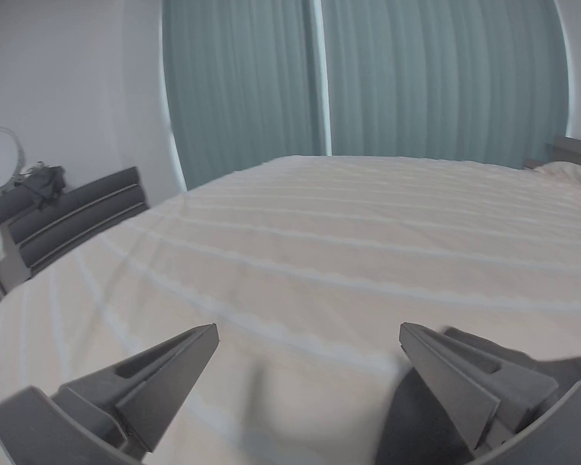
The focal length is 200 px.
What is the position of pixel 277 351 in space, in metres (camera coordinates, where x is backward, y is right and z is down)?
(-0.135, -0.011, 0.088)

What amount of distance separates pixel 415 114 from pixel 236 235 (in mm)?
1293

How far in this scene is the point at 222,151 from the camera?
166.2 cm

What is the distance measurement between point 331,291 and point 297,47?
1.545 m

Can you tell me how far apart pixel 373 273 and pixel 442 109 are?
1328mm

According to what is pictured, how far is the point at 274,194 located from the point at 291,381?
42.0 centimetres

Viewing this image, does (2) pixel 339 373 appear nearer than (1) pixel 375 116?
Yes

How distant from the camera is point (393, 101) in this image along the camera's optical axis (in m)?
0.985

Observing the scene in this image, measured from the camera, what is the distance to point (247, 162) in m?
1.621

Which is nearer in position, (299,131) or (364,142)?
(364,142)

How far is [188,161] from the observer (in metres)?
1.885

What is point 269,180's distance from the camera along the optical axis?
2.084 feet

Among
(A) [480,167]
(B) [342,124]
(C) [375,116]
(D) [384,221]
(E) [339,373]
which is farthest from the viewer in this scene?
(B) [342,124]

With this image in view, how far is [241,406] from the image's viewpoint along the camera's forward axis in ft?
0.327

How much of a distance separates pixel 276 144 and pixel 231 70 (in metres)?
0.723

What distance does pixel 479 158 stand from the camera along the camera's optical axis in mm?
896

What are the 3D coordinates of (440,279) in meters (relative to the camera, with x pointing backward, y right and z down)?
(-0.165, 0.150, 0.049)

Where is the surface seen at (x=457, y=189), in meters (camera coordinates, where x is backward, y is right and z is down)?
(-0.388, 0.409, -0.106)

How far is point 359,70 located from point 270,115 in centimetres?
69.3

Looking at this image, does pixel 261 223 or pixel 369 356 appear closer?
pixel 369 356

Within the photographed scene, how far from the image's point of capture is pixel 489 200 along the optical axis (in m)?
0.314

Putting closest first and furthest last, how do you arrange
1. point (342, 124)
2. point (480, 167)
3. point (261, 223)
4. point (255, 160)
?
point (261, 223) < point (480, 167) < point (342, 124) < point (255, 160)

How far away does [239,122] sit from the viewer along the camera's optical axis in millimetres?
1466
